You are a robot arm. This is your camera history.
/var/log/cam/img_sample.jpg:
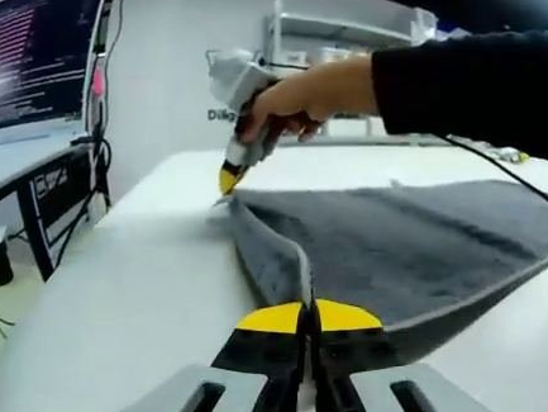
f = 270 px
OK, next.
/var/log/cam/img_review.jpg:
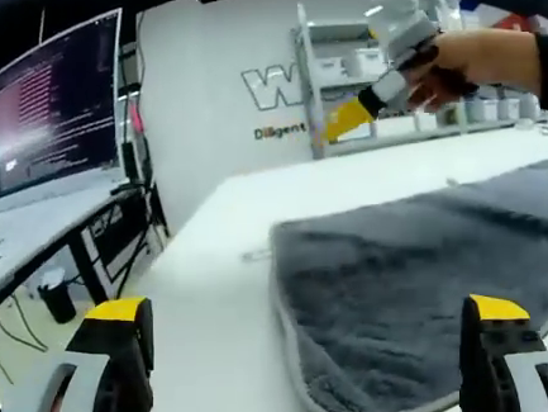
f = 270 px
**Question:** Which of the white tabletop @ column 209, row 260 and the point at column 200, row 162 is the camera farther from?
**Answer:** The point at column 200, row 162

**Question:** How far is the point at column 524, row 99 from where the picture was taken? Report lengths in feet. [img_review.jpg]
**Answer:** ~7.5 ft

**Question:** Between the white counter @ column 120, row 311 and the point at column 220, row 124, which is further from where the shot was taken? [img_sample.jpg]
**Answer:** The point at column 220, row 124

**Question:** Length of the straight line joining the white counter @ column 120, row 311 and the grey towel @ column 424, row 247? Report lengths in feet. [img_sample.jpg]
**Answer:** ~0.9 ft

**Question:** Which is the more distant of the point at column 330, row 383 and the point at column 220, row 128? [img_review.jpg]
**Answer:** The point at column 220, row 128

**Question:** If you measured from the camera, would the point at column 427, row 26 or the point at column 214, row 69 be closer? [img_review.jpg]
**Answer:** The point at column 427, row 26

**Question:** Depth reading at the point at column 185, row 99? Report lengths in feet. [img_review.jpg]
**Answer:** ~8.1 ft

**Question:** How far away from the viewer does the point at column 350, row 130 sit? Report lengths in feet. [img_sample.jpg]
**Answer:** ~8.6 ft

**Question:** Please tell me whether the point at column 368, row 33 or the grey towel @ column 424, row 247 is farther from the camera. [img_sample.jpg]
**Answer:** The point at column 368, row 33

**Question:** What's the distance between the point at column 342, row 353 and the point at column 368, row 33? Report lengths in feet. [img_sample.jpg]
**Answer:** ~9.5 ft

